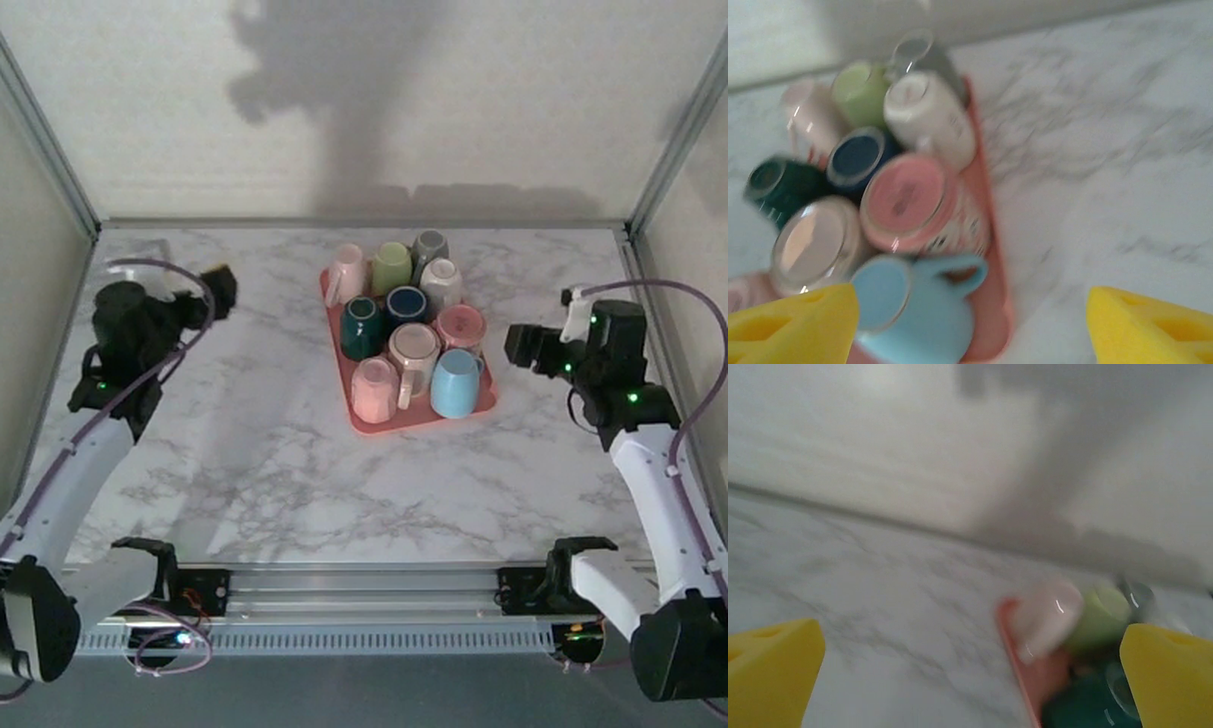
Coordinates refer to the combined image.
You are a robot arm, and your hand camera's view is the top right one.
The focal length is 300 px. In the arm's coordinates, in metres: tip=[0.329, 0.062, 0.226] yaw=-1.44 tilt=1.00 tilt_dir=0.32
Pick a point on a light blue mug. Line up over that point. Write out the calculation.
Light blue mug: at (925, 318)
Where the gripper would land: (1036, 341)
Error right in the picture ≈ -0.070 m
Error up in the picture ≈ 0.010 m
Picture right, in the arm's axes = (cos(yaw), sin(yaw)) = (cos(-1.44), sin(-1.44)) = (0.130, -0.991)
Picture up, in the arm's axes = (-sin(yaw), cos(yaw)) = (0.991, 0.130)
Move = error right × picture right + error up × picture up = -0.070 × (0.130, -0.991) + 0.010 × (0.991, 0.130) = (0.001, 0.071) m
Target = tip + move = (0.329, 0.062) + (0.001, 0.071) = (0.330, 0.133) m
Length of the move = √(0.001² + 0.071²) = 0.071 m
Lined up to begin with (within 0.02 m)? 0.071 ≥ 0.02, so no
